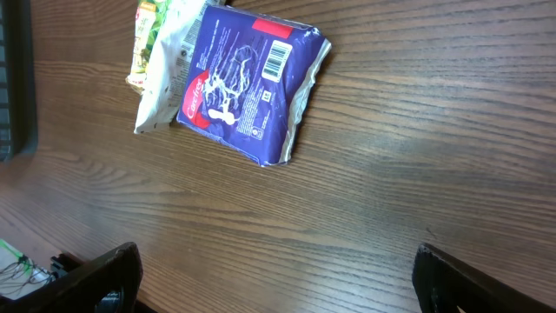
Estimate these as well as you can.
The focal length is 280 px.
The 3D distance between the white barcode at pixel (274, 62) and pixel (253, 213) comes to 6.9 inches.
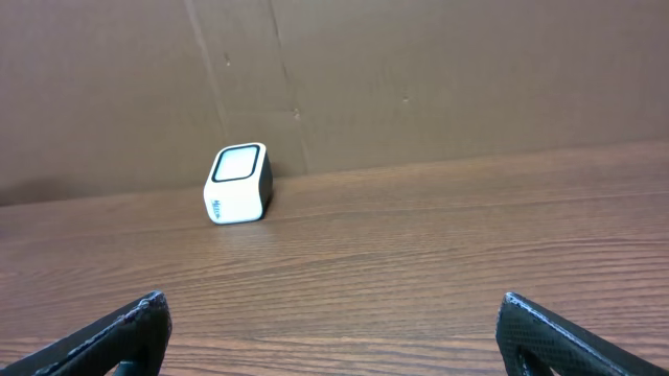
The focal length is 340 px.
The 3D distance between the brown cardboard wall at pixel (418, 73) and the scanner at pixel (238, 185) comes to 13.5 inches.
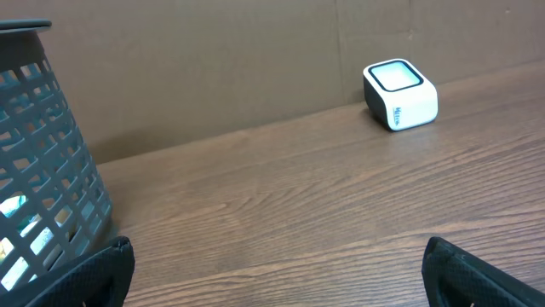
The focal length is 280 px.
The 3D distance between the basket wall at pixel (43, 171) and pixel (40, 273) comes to 3.9 inches.
